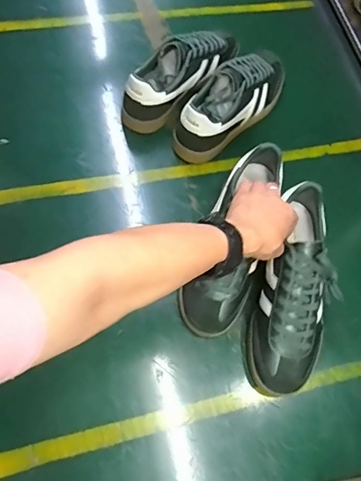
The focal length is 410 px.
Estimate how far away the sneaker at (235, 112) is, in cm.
66.3
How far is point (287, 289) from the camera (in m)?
0.498
